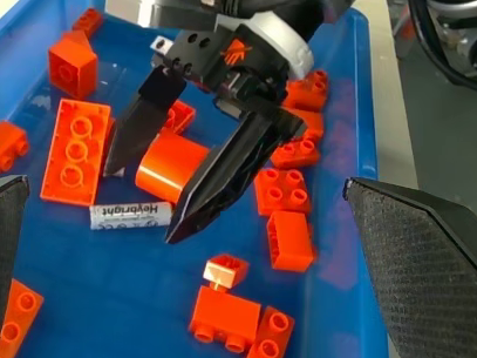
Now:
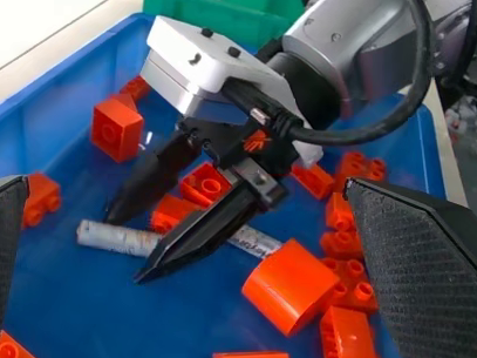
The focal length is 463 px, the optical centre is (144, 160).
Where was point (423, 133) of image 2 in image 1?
[358, 43]
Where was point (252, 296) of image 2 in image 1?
hidden
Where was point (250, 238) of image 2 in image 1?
hidden
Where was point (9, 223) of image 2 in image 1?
on the gripper
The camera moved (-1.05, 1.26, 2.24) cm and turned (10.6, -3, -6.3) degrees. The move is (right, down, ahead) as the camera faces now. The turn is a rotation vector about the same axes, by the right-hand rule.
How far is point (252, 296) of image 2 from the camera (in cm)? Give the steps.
Match in image 1: hidden, so can't triangulate
Depth by eye ≈ 22.8 cm
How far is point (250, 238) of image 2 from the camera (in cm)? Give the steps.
Match in image 1: hidden, so can't triangulate
Depth by eye ≈ 25.7 cm
